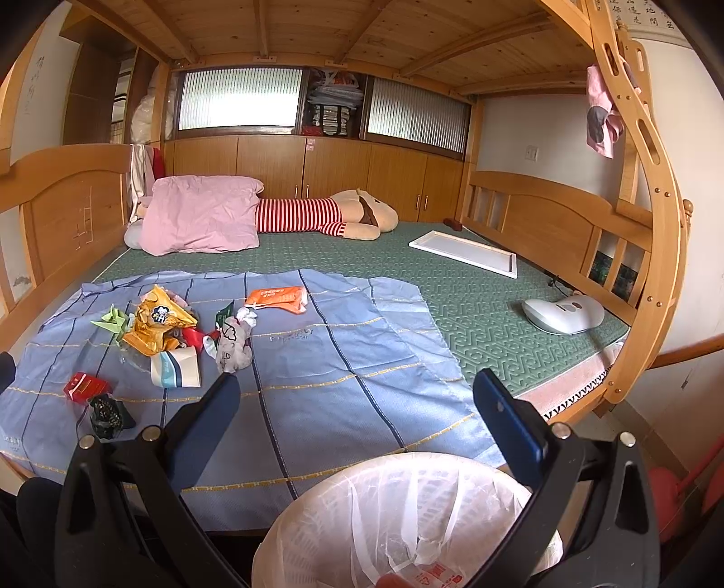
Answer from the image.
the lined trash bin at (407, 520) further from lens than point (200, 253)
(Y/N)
N
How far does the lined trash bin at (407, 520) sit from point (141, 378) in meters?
0.465
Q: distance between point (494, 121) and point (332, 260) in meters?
1.449
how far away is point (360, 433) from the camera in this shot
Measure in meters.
0.356
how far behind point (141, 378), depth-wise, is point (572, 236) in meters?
0.611
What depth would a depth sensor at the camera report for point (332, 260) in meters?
0.947
